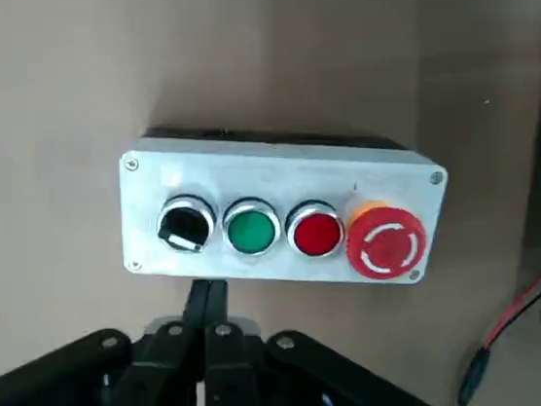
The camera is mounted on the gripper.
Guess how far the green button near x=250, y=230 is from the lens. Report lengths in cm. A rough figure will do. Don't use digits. Nineteen centimetres.
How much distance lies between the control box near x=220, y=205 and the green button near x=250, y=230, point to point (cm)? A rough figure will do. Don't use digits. Two centimetres.
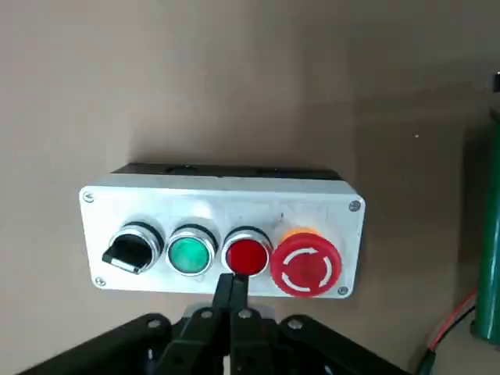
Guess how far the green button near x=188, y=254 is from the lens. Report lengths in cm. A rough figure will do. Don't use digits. Seventeen centimetres.
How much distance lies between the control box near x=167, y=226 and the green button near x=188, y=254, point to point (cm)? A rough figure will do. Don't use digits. Two centimetres.
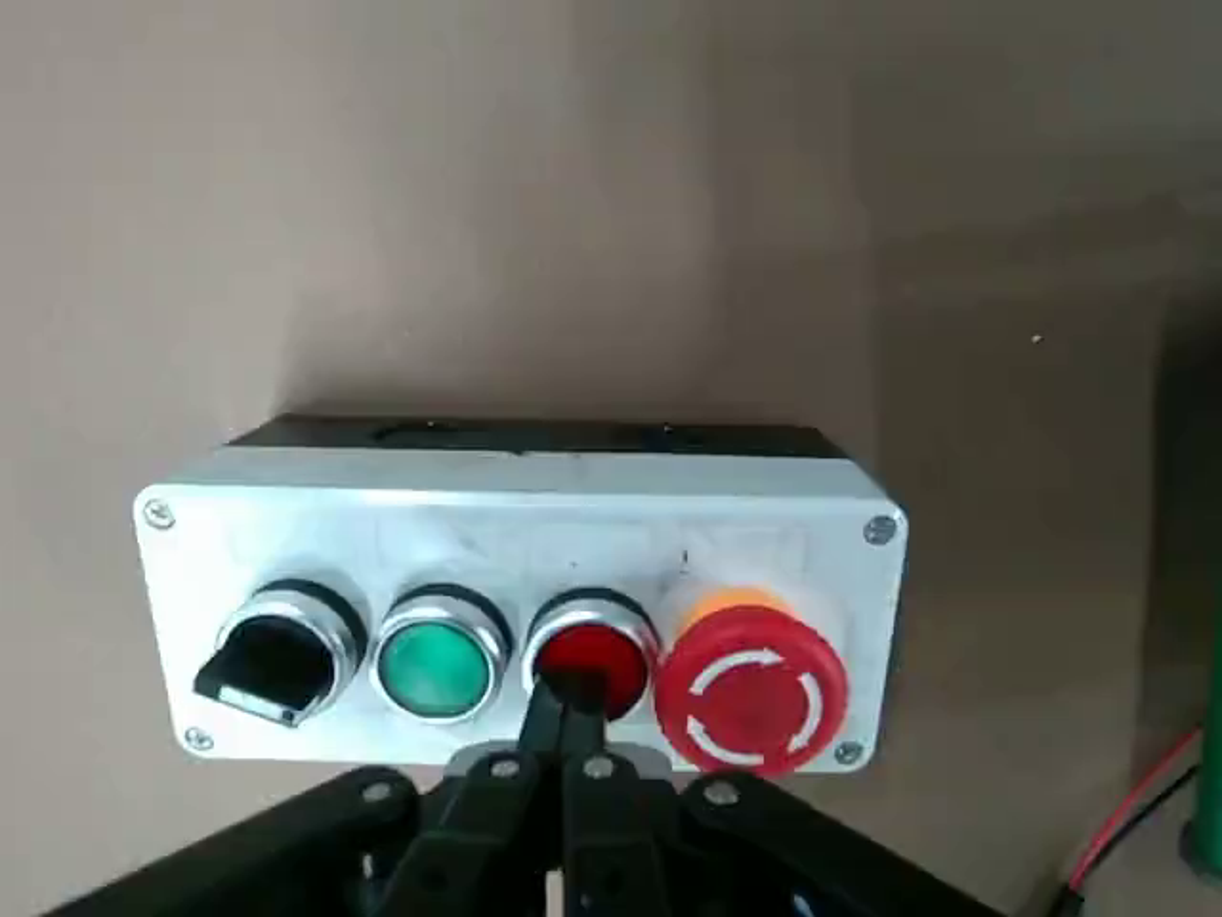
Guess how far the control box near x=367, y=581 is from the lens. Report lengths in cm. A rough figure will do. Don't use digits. Sixteen centimetres.
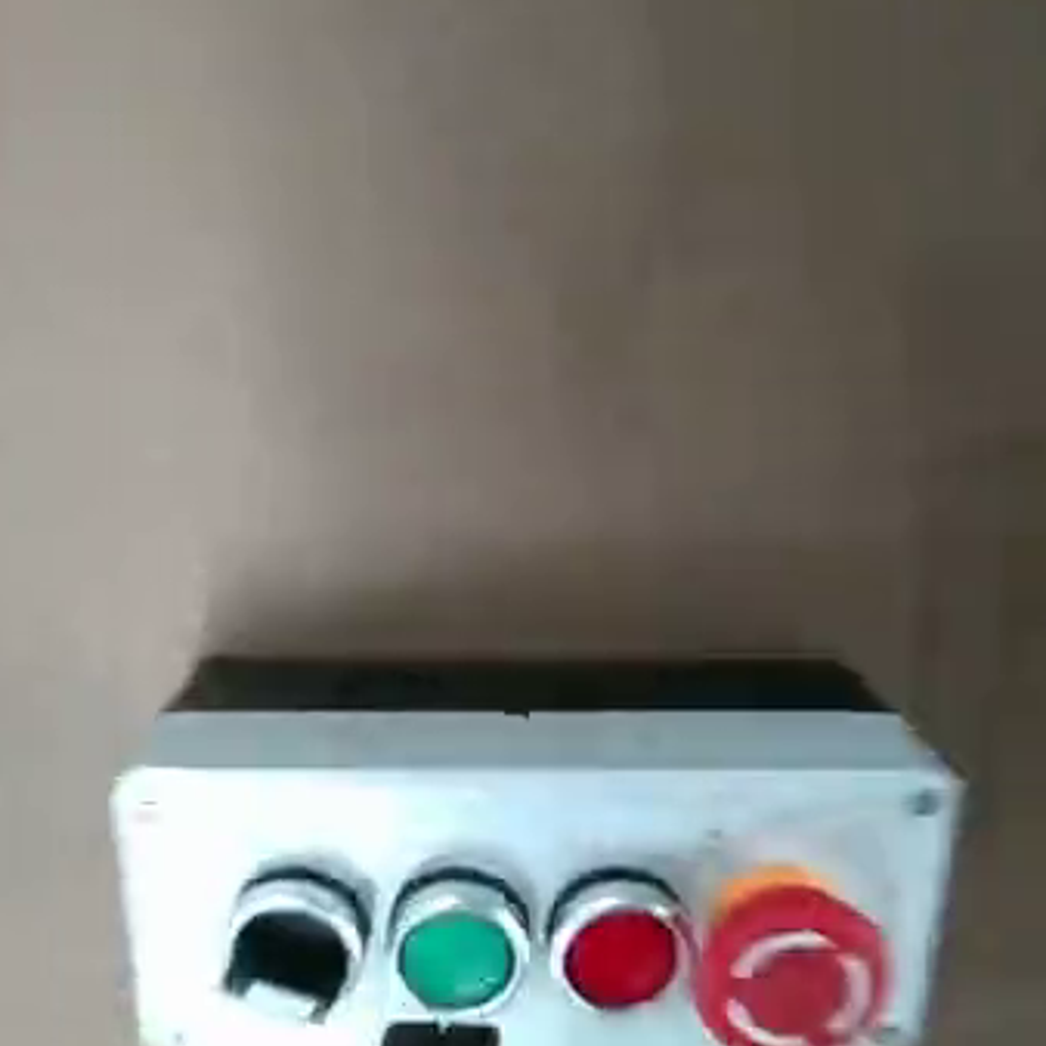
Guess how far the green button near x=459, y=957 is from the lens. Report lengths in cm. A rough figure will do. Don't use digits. Twenty-four centimetres.
